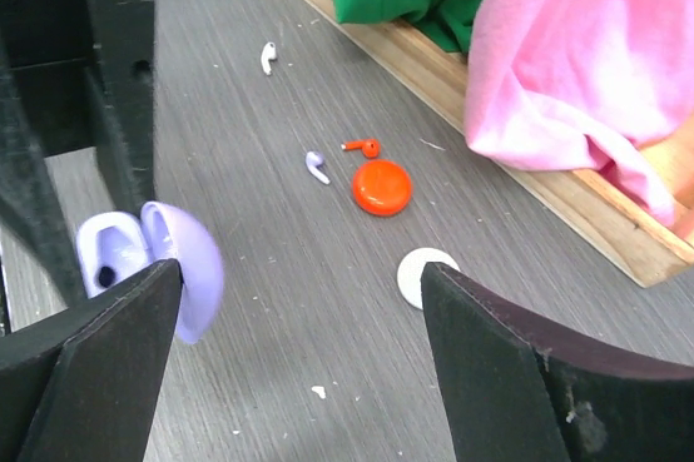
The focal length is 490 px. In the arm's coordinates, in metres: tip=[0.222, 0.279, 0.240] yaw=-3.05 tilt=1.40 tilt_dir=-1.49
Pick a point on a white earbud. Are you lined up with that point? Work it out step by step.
White earbud: at (315, 159)
Going straight down, the gripper lands at: (273, 399)
Gap right in the picture ≈ 0.029 m
Gap up in the picture ≈ 0.193 m
Picture right, in the arm's axes = (cos(yaw), sin(yaw)) = (cos(-3.05), sin(-3.05)) = (-0.996, -0.091)
Picture up, in the arm's axes = (-sin(yaw), cos(yaw)) = (0.091, -0.996)
Move = gap right × picture right + gap up × picture up = 0.029 × (-0.996, -0.091) + 0.193 × (0.091, -0.996) = (-0.011, -0.195) m
Target = tip + move = (0.222, 0.279) + (-0.011, -0.195) = (0.211, 0.084) m
Distance to move = √((-0.011)² + (-0.195)²) = 0.195 m
Lined up (within 0.02 m)? 0.195 ≥ 0.02, so no
